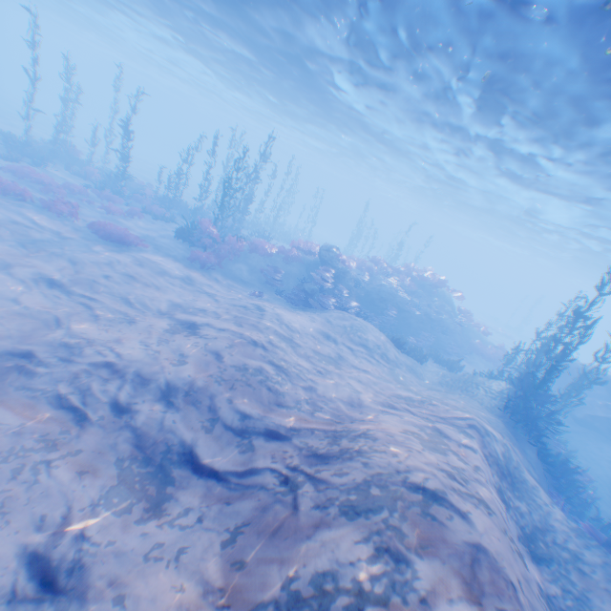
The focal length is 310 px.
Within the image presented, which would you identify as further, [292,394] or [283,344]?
[283,344]

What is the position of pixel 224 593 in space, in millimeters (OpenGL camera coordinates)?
(-974, -3474, -3688)

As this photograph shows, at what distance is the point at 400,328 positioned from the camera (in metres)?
21.7

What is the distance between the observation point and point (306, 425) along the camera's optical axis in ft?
23.3

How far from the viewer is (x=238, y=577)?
383 cm

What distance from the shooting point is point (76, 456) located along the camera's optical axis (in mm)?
5242

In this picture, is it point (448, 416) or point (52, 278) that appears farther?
point (52, 278)

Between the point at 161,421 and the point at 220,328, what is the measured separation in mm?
4277

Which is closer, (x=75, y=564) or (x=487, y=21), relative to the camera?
(x=75, y=564)

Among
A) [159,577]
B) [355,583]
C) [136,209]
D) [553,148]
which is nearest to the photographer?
[355,583]

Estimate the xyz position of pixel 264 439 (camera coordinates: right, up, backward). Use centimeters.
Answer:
(-85, -282, -643)

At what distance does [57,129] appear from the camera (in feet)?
71.1

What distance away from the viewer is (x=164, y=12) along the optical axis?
21531 mm

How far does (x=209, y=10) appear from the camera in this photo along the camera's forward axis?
17.7 metres

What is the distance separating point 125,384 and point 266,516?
4372 mm

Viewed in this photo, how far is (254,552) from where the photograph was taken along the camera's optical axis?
4.06 meters

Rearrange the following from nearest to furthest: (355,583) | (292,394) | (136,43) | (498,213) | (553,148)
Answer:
(355,583)
(292,394)
(553,148)
(498,213)
(136,43)

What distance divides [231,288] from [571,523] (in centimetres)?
1505

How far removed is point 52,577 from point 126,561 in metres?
0.83

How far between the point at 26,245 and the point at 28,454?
10.1m

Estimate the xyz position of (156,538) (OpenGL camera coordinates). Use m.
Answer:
(-2.20, -3.44, -4.50)

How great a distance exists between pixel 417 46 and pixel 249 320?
492 inches

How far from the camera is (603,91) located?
9.72m
